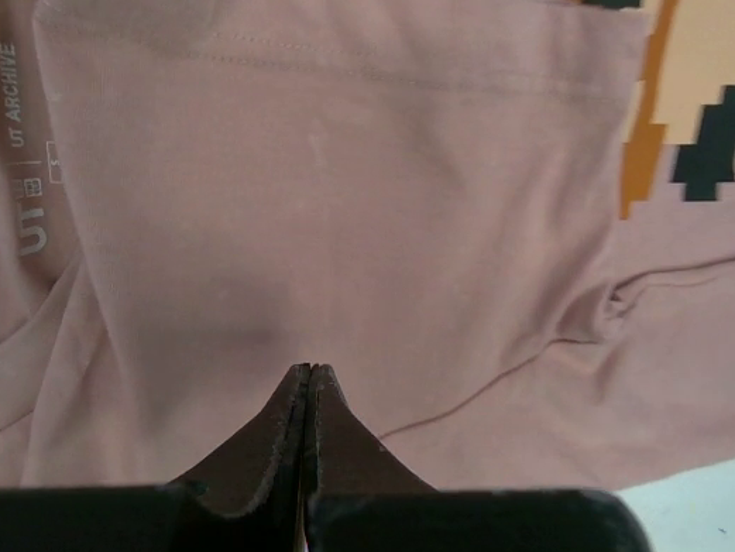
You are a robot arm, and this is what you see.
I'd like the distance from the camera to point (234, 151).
14.5 centimetres, roughly.
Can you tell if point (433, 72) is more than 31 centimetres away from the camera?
No.
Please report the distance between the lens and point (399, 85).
I'd estimate 15.7 centimetres.
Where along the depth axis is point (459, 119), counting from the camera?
16.2 centimetres or so.
